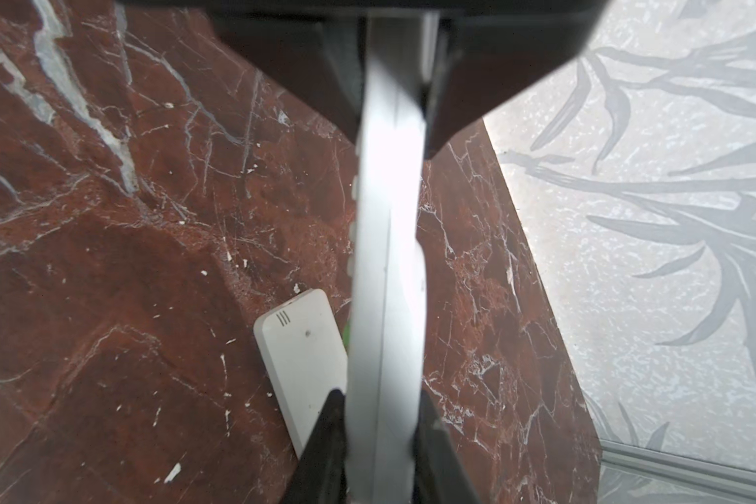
I need to line up with the grey remote control at (388, 224). How far sideways? I need it in centimeters.
=> right 0.4
Report the depth value at the grey remote control at (388, 224). I need it in centimeters.
=> 6.9
